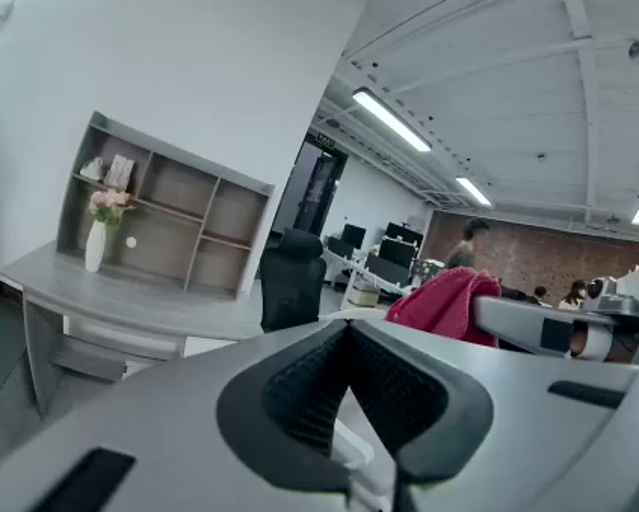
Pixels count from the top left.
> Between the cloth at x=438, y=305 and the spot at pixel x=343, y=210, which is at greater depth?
spot at pixel x=343, y=210
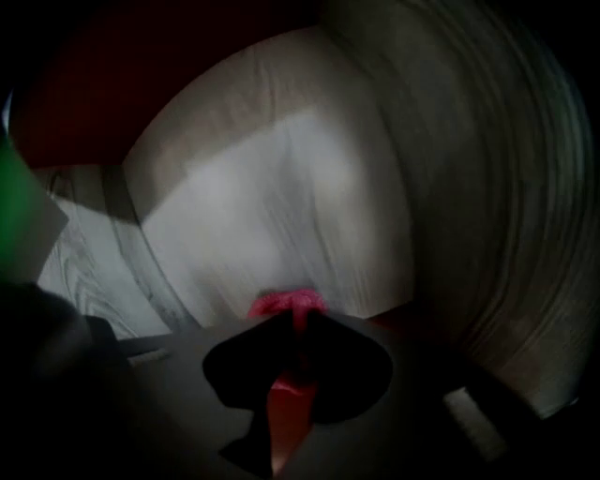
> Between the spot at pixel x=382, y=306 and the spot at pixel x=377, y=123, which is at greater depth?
spot at pixel x=382, y=306
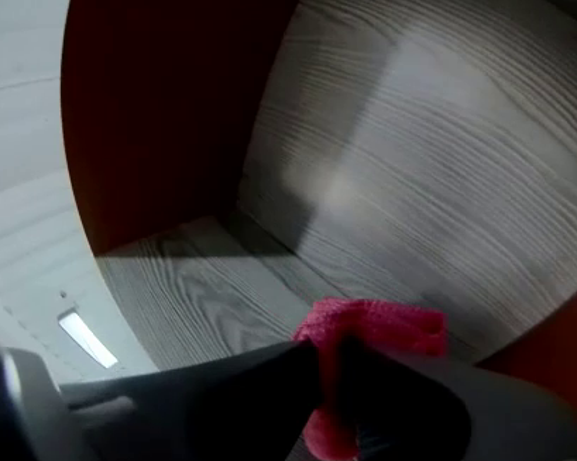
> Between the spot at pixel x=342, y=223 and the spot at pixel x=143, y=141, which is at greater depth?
spot at pixel x=342, y=223
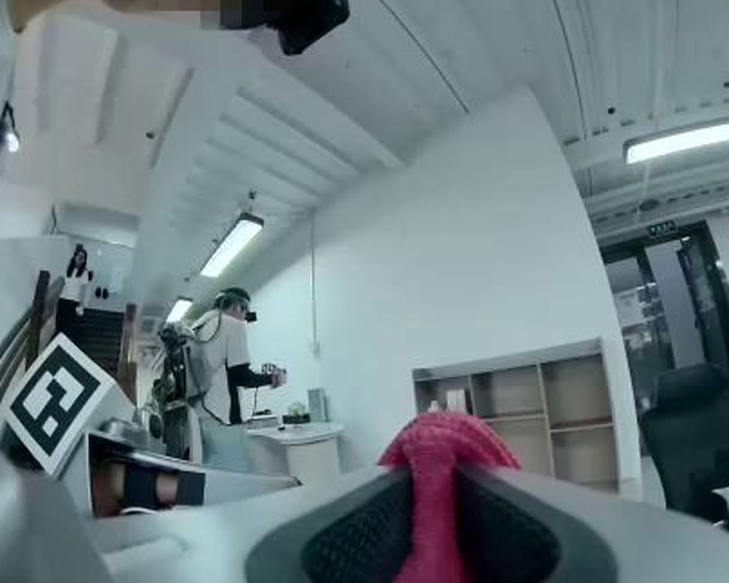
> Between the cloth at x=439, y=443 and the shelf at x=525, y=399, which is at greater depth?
shelf
